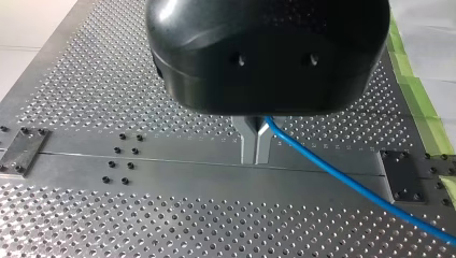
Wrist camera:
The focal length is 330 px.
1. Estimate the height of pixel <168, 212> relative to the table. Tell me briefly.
Its height is 0.0 in.
